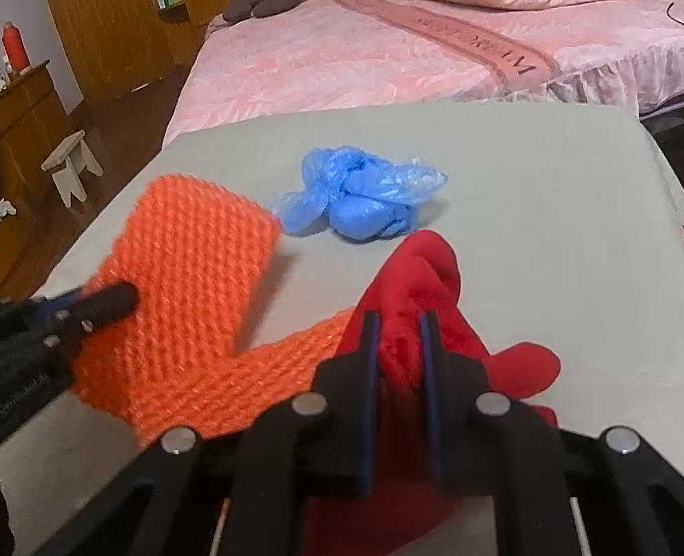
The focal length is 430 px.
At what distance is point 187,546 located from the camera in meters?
0.06

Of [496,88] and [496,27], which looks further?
[496,27]

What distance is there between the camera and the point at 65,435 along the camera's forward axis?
0.23 meters

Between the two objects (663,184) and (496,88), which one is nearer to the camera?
(663,184)

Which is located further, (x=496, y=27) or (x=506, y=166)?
(x=496, y=27)

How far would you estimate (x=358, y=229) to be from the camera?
0.924 feet

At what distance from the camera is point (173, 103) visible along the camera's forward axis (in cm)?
249.4

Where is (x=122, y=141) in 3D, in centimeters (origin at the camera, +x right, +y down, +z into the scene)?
(-138.1, -78.1, 226.1)

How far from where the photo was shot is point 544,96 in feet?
2.13

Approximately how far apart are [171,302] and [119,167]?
7.031 feet

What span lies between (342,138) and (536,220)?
22.1 cm

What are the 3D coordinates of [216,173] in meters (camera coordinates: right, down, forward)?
(-0.135, -0.107, 0.425)

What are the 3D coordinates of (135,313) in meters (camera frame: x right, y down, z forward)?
(-0.110, 0.021, 0.205)

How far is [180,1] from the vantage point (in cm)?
247.7

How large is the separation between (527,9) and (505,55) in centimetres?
33.4

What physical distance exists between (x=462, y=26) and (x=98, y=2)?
134.83 inches

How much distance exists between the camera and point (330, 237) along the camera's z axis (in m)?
0.30

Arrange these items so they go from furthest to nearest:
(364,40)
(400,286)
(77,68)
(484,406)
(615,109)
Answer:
1. (77,68)
2. (364,40)
3. (615,109)
4. (400,286)
5. (484,406)

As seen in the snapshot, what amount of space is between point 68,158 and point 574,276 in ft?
6.97

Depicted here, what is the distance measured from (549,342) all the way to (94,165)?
7.498 feet

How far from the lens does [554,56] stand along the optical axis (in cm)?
63.0

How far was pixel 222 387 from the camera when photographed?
173 mm

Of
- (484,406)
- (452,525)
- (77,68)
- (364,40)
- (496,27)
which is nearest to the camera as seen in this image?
(484,406)
